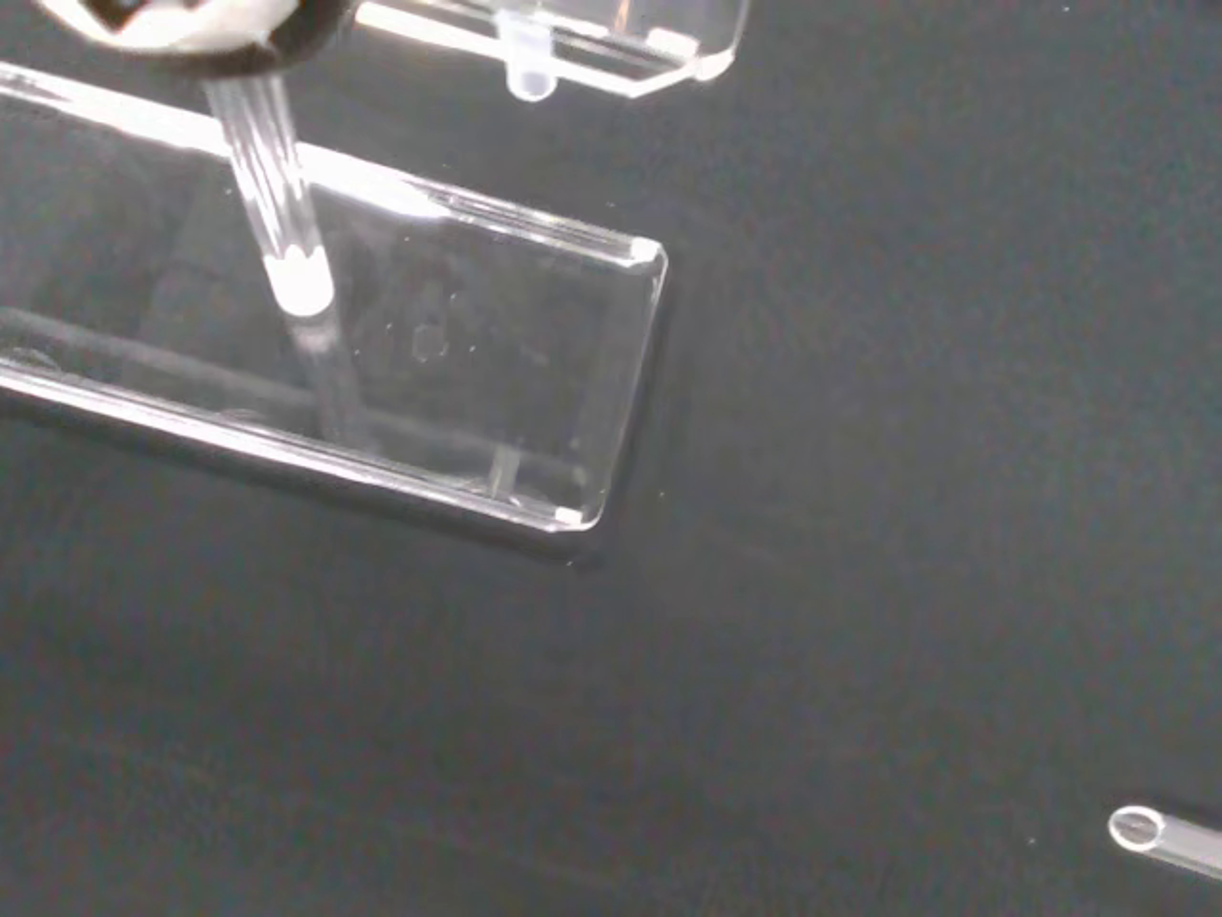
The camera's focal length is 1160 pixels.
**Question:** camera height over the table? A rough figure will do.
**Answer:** around 32 centimeters

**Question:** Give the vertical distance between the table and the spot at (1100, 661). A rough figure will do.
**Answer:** around 0 centimeters

